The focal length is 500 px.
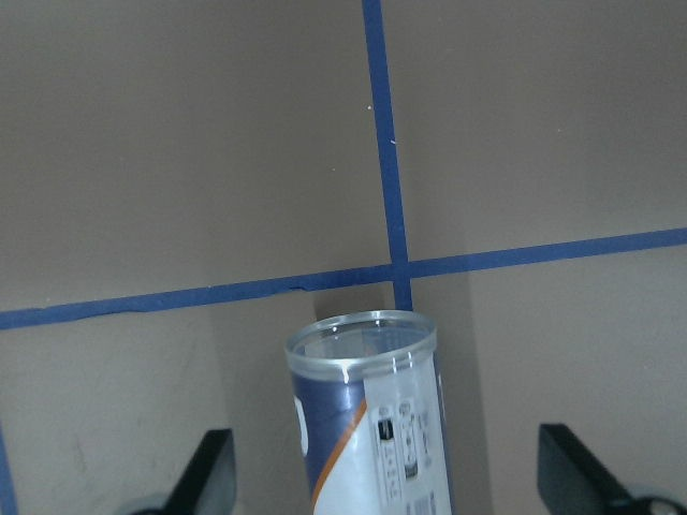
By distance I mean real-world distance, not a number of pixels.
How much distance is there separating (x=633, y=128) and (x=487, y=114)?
86mm

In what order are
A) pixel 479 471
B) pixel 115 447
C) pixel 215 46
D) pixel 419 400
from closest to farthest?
pixel 419 400, pixel 215 46, pixel 115 447, pixel 479 471

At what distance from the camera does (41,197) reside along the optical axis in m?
0.263

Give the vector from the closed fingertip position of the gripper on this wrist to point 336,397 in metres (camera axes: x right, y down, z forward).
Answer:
(-0.016, 0.001, 0.053)

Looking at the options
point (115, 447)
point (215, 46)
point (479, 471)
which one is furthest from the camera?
point (479, 471)

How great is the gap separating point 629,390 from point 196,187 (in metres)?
0.283

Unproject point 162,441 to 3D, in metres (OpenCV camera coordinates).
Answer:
(-0.104, 0.104, 0.284)

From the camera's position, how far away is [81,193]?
0.264 metres

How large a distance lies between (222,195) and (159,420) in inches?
5.21

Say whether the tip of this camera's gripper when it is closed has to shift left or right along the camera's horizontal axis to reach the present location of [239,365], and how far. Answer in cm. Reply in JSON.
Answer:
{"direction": "left", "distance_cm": 7.2}

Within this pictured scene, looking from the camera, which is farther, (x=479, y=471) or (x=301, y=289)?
(x=479, y=471)

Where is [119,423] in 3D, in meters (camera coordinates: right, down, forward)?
(-0.127, 0.093, 0.281)

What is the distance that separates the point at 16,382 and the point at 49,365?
2.1 cm

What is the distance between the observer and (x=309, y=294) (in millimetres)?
281

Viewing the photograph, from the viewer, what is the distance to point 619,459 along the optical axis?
12.17 inches

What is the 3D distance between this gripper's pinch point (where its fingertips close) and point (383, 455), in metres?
0.065

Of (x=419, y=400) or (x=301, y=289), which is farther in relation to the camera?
(x=301, y=289)

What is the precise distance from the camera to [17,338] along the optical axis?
27.1 centimetres

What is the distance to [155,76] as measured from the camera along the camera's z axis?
0.260m

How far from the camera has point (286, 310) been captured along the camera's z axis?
28.1 cm

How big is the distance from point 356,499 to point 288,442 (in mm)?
75

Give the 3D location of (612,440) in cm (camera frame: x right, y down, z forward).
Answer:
(16.5, 11.2, 30.7)

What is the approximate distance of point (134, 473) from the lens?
0.285m

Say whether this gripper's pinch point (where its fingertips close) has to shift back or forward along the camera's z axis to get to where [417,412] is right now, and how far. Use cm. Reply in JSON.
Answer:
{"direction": "forward", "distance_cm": 5.9}

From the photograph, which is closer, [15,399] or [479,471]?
[15,399]

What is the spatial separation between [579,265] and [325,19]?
199 mm

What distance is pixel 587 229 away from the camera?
0.289 m
